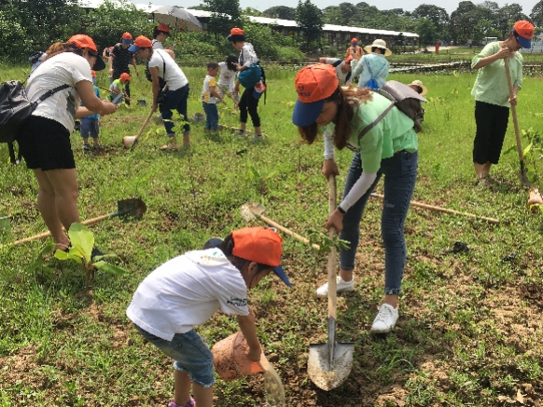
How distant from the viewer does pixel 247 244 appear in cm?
214

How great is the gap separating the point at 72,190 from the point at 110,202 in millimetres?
1397

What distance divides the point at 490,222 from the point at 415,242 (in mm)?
915

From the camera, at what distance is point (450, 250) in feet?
14.0

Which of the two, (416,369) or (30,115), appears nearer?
(416,369)

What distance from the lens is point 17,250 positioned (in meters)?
4.20

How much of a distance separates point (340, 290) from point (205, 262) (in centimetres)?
177

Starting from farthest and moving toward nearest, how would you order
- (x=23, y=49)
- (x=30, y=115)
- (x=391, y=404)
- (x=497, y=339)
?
(x=23, y=49)
(x=30, y=115)
(x=497, y=339)
(x=391, y=404)

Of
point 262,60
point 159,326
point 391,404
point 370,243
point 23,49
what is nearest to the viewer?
point 159,326

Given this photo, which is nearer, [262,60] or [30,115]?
[30,115]

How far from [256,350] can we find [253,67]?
6.27m

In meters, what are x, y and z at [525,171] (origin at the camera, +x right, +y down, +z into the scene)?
(3.10, -0.39, 5.74)

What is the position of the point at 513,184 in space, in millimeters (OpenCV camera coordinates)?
(2932, -227, 5709)

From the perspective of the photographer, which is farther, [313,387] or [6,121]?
[6,121]

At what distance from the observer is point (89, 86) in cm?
373

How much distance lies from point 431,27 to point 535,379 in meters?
64.3

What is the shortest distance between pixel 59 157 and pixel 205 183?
2.31 metres

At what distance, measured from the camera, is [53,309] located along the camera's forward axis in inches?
135

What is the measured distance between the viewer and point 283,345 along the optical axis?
3.08 m

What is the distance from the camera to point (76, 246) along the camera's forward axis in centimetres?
359

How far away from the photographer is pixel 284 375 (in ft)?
9.35

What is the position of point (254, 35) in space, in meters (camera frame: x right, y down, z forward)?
(-1.02, -10.27, 30.28)

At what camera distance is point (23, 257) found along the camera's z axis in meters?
4.11
